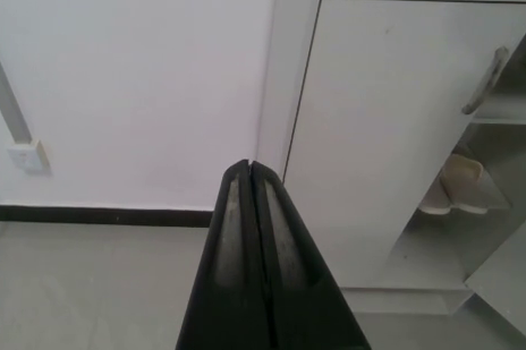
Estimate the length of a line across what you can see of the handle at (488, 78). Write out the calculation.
Actual span ≈ 8.8 cm
Endpoints: (469, 113), (506, 48)
Apparent span = √((506 - 469)² + (113 - 48)²) = 75 px
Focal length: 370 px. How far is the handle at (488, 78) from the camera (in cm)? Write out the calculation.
Depth = focal length · actual span / apparent span = 370 · 8.8 / 75 = 43.4 cm
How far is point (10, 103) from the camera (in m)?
0.833
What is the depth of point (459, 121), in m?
0.520
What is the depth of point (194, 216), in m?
1.104
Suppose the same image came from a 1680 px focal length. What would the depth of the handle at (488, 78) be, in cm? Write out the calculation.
Depth = focal length · actual span / apparent span = 1680 · 8.8 / 75 = 197.1 cm
